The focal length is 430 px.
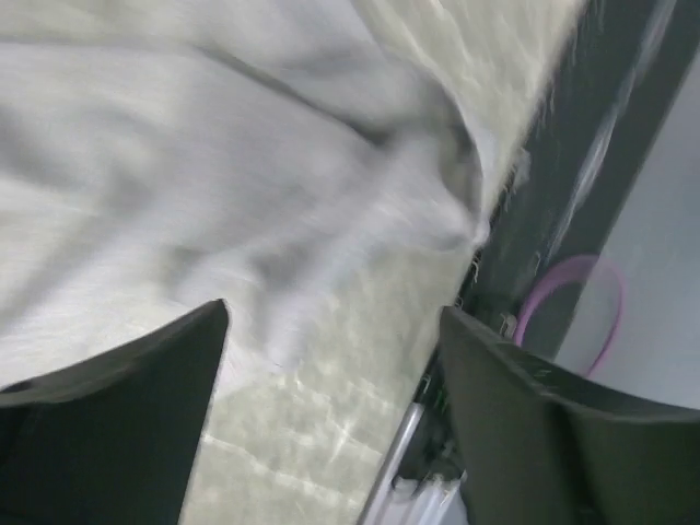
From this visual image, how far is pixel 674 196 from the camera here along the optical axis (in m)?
0.392

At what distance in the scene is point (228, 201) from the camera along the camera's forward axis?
0.292 metres

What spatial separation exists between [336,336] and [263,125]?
0.172 meters

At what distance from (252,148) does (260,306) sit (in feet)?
0.382

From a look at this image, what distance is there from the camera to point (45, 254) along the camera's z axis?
273mm

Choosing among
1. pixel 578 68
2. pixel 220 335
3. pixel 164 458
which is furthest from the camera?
pixel 578 68

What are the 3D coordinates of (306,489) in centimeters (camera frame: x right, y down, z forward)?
(-3.9, 20.9, 39.7)

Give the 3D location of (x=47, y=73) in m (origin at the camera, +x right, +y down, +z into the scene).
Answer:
(-0.172, -0.110, 0.242)

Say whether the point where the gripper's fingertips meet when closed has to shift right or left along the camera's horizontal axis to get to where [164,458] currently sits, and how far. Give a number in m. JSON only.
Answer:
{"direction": "left", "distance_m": 0.038}

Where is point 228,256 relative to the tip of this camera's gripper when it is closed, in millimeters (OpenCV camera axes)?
(-80, -24, 156)

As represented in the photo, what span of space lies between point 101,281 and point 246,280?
97mm

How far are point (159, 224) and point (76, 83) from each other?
93 mm

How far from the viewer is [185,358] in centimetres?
11.3

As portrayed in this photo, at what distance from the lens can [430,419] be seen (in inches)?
15.68

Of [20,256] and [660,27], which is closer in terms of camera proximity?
[20,256]

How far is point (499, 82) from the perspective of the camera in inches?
12.41

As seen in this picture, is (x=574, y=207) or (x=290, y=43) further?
(x=574, y=207)

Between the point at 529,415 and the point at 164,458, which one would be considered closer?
the point at 529,415

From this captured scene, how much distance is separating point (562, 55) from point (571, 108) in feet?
0.135

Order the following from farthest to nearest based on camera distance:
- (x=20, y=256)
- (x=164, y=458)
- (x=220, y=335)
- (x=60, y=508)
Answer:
(x=20, y=256), (x=220, y=335), (x=164, y=458), (x=60, y=508)

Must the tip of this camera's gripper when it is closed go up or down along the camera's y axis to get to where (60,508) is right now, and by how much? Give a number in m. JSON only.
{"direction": "down", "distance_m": 0.023}

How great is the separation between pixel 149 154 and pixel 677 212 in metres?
0.457

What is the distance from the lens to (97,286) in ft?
0.944

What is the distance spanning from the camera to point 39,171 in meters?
0.257

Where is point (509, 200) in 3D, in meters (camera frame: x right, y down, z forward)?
(0.132, -0.053, 0.350)

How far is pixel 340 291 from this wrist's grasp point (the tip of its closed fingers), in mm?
189

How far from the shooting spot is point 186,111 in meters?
0.267
